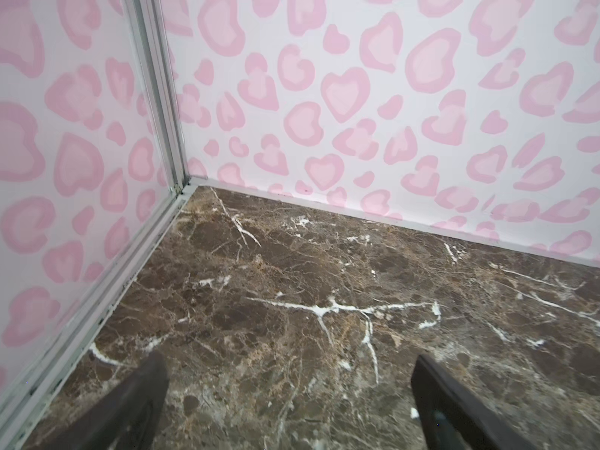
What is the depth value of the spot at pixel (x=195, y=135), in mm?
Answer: About 473 millimetres.
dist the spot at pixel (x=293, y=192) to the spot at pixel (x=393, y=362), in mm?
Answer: That's roughly 331 millimetres.
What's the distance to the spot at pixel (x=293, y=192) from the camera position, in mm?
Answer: About 526 millimetres from the camera.
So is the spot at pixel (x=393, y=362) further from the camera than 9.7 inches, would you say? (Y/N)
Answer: Y.
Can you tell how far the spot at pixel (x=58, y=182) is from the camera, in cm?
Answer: I'd estimate 28.5 centimetres.
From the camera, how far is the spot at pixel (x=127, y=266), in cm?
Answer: 35.3 centimetres, roughly.
